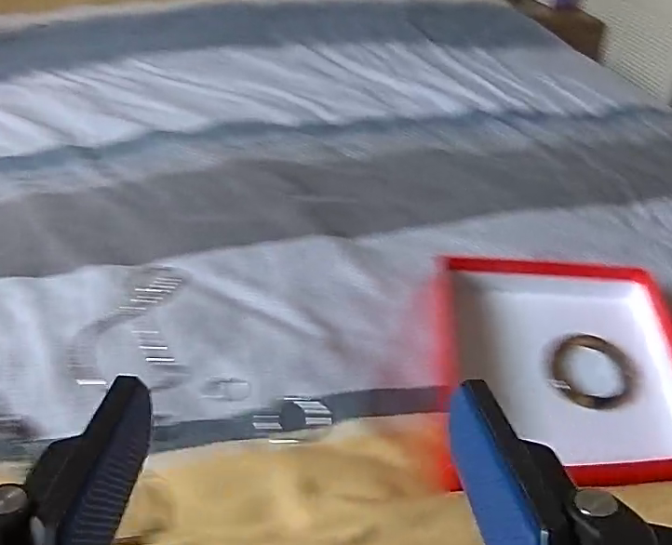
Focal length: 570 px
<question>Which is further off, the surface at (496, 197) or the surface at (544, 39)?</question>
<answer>surface at (544, 39)</answer>
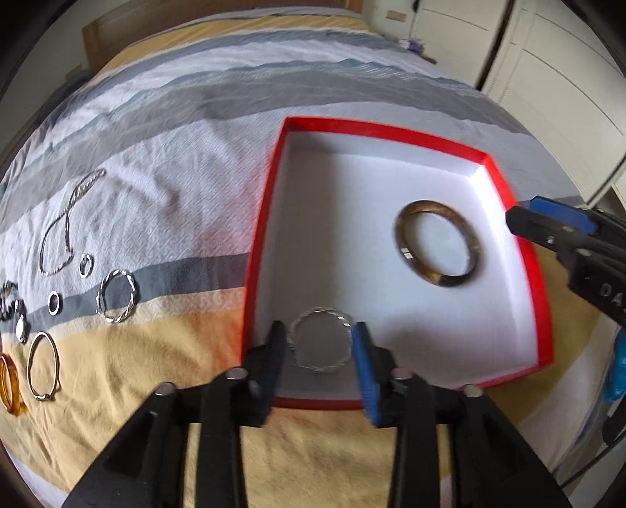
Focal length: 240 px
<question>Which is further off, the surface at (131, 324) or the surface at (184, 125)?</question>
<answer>surface at (184, 125)</answer>
